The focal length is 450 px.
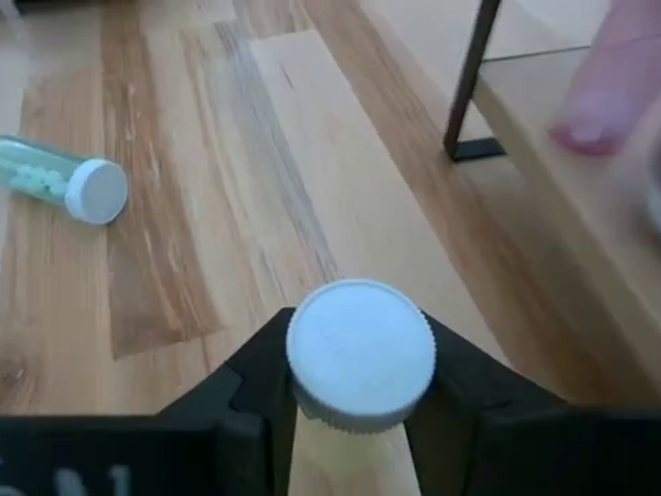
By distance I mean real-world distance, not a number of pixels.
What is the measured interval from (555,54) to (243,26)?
18.8 cm

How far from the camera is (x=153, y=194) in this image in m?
0.198

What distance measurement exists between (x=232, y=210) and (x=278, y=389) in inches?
5.14

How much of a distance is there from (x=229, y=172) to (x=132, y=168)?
47 millimetres

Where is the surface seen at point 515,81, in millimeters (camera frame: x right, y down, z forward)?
(68, -61, 169)

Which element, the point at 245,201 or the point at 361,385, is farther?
the point at 245,201

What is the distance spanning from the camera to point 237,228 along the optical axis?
18.7 centimetres

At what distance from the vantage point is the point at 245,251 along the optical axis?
7.09 inches

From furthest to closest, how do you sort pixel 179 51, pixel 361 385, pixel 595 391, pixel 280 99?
1. pixel 179 51
2. pixel 280 99
3. pixel 595 391
4. pixel 361 385

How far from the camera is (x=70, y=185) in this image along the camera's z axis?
169 millimetres

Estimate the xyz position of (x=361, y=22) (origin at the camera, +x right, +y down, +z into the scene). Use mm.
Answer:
(19, -142, 283)

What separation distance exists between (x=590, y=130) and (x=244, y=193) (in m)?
0.132

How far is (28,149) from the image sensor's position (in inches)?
7.28

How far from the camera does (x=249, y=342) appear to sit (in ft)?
0.274

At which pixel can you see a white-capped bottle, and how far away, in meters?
[360, 347], 0.077 meters

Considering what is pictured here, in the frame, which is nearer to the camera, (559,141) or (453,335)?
(453,335)

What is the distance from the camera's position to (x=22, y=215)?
190 mm

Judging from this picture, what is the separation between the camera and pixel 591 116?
0.141m
